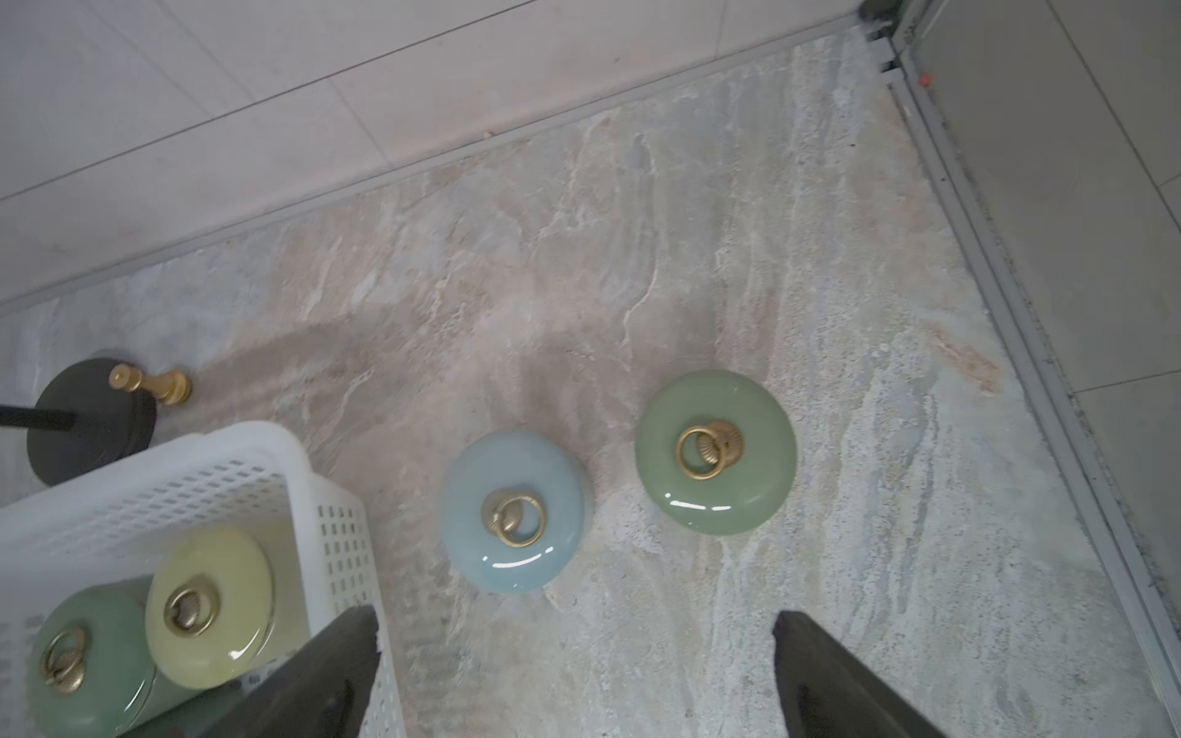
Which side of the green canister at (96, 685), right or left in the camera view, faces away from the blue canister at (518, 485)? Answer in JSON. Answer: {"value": "left"}
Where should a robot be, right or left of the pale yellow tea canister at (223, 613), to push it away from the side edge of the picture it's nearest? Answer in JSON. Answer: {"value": "left"}
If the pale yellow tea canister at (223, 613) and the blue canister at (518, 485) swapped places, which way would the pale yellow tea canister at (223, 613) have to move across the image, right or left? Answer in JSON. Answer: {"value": "right"}
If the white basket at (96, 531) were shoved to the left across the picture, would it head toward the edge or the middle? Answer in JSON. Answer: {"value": "the edge"}
